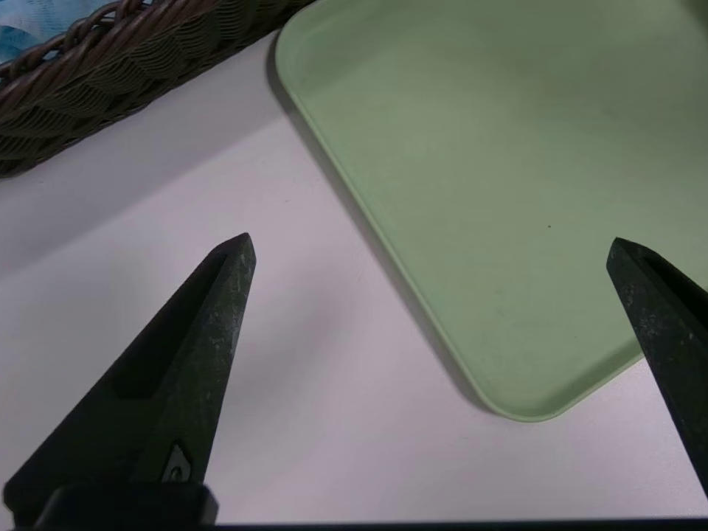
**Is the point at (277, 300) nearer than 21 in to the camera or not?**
yes

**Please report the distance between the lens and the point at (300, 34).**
Close to 11.2 in.

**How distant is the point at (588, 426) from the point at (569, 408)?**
0.6 in or so.

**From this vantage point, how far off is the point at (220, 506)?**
It's roughly 10.2 in from the lens.

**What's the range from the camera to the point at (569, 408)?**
Approximately 10.0 in.

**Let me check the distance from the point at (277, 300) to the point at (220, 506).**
Close to 4.5 in.

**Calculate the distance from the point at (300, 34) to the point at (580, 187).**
I'd say 7.4 in.

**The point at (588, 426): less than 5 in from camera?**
no

